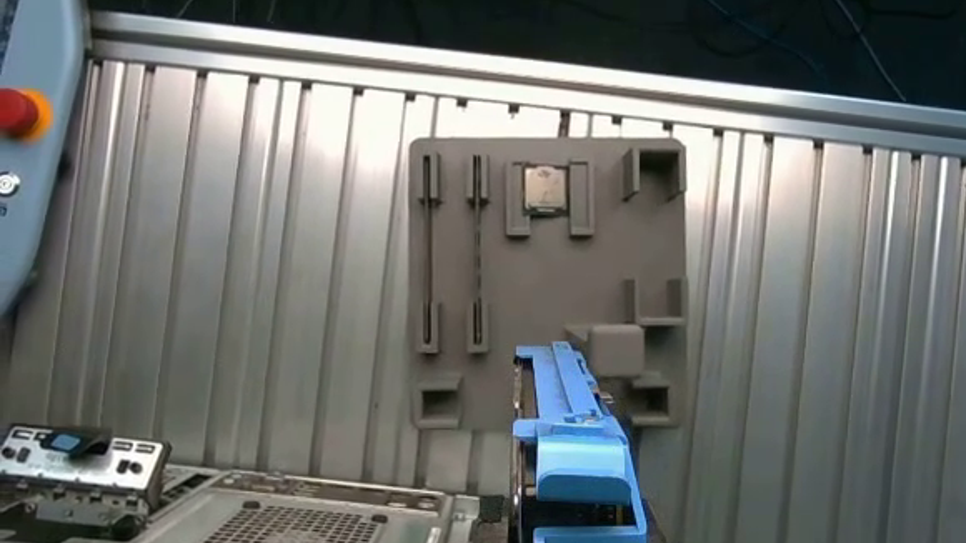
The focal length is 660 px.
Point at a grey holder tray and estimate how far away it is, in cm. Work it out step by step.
Location: (550, 240)
Endpoints: (410, 283), (685, 283)
Apparent size = 685 - 410 = 275 px
True size ≈ 20.0 cm
Depth = focal length * true size / apparent size = 660 * 20.0 / 275 = 48.0 cm
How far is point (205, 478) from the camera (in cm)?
45.6
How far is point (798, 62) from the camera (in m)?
1.37
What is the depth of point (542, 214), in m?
0.49
